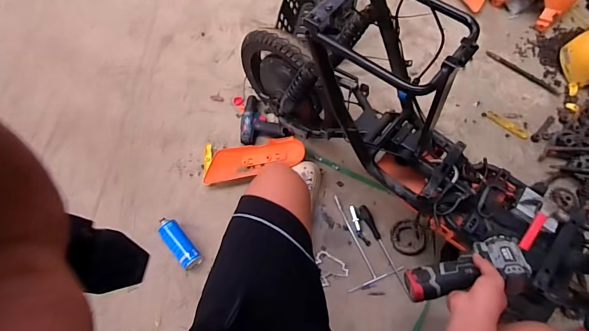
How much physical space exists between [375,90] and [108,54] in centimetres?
113.4

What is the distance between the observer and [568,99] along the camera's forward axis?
56.15 inches

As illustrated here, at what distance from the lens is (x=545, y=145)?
4.334 feet

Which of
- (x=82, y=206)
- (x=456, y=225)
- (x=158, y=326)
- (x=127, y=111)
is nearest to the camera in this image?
(x=456, y=225)

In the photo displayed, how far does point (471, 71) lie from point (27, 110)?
5.768 feet

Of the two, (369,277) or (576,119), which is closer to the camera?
(369,277)

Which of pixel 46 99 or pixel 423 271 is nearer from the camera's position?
pixel 423 271

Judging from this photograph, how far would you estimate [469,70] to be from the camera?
4.744ft

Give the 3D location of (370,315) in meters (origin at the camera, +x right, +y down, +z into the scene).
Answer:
(0.231, 0.457, 1.095)

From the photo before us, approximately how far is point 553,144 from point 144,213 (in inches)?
58.32

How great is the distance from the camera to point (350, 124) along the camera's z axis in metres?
0.833

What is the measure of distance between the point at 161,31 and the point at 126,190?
0.722 meters

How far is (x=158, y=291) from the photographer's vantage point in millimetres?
1128

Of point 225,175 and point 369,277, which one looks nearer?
point 369,277

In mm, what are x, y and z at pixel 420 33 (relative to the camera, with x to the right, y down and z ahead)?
(526, -548, 1497)

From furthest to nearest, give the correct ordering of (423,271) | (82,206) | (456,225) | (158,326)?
(82,206) → (158,326) → (456,225) → (423,271)

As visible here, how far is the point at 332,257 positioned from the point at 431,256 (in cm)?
31.2

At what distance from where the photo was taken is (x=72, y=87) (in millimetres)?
1466

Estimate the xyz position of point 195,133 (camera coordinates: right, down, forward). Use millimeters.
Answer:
(-373, -120, 1355)

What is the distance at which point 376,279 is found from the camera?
1132 millimetres

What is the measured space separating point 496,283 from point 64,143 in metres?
1.430

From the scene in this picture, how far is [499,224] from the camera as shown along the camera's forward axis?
911 millimetres

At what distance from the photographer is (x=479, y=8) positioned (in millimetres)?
1573
